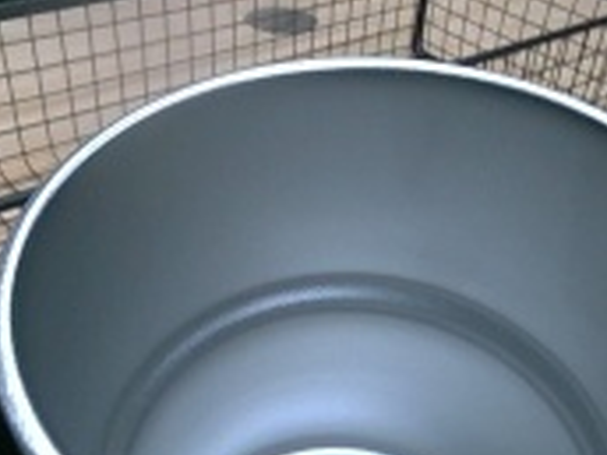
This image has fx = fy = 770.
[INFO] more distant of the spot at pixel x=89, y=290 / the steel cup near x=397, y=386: the steel cup near x=397, y=386
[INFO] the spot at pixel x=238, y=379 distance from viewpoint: 11.3 centimeters
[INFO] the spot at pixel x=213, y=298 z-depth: 10.3 centimeters
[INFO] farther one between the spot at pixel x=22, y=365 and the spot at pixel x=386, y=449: the spot at pixel x=386, y=449
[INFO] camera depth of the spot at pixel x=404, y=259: 10.6 centimeters
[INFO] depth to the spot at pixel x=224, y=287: 10.3 centimeters
